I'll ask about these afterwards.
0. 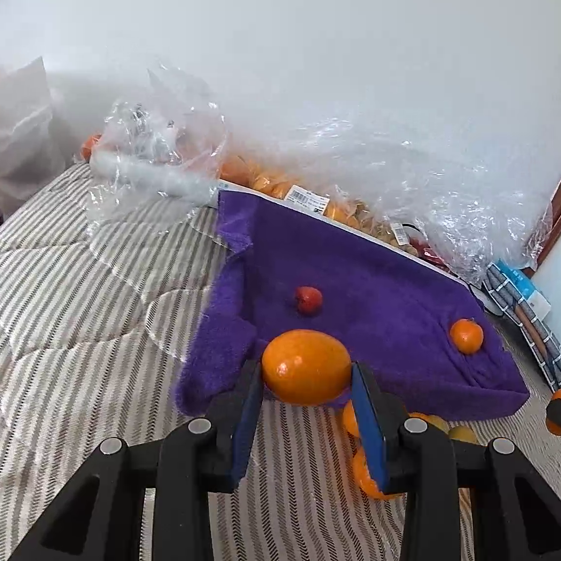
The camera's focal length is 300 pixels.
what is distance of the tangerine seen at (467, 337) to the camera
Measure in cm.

It's roughly 30.5 centimeters from the lens.

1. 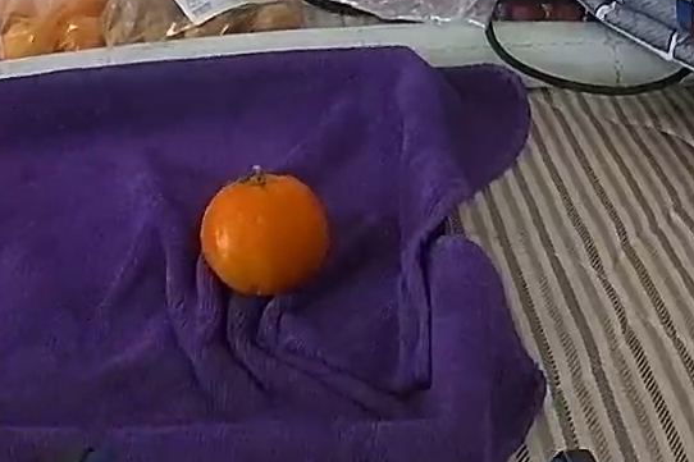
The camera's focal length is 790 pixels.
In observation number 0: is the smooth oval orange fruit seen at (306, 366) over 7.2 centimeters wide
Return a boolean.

False

